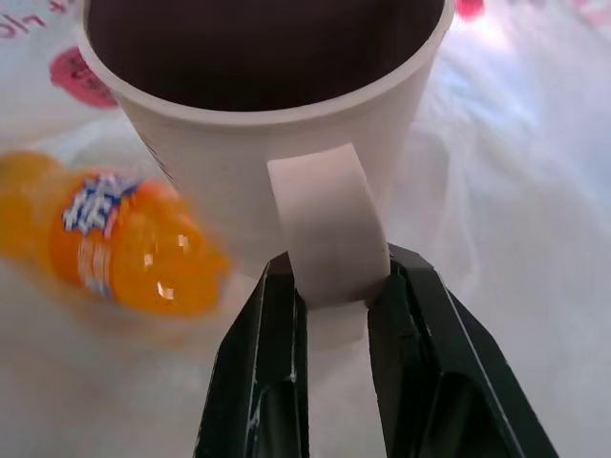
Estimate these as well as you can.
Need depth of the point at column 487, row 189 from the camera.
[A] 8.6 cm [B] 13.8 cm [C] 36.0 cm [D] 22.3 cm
D
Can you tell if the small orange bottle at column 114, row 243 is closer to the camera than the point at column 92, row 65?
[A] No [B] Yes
A
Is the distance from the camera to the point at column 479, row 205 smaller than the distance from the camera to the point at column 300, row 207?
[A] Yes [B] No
B
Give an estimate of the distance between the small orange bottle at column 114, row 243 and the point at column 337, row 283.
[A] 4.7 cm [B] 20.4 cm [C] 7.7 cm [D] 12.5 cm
D
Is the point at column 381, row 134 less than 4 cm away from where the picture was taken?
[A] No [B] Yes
A
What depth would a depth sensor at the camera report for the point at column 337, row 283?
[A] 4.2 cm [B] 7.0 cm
B
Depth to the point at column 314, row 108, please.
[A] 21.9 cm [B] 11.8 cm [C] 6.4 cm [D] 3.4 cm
C
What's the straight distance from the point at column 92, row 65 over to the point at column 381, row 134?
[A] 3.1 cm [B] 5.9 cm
B
